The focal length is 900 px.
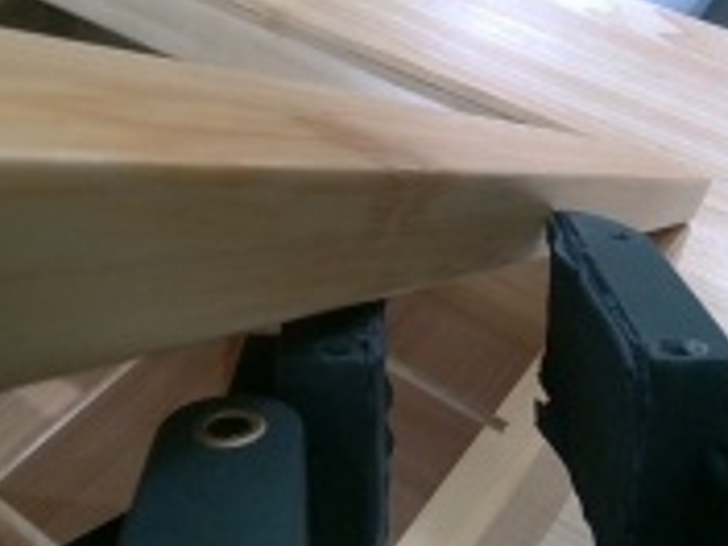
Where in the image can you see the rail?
(35, 196)

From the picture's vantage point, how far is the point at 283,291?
7.7 centimetres

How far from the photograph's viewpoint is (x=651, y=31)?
426 millimetres

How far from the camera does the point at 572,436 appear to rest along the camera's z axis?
0.093 metres

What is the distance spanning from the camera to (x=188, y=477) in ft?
0.216

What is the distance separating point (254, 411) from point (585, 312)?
3.5 cm

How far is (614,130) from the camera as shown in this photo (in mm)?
370

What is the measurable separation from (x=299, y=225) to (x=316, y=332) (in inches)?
0.47

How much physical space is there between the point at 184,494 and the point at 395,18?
39.0 centimetres

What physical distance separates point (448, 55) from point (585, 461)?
0.339m

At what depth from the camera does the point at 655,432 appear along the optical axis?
2.96 inches

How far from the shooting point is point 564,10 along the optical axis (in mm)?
438

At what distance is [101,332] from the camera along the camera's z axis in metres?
0.064

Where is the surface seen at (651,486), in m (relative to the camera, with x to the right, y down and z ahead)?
(0.025, 0.018, 0.077)

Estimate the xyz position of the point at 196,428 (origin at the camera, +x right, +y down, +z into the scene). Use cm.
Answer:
(-1.3, 1.2, 7.2)
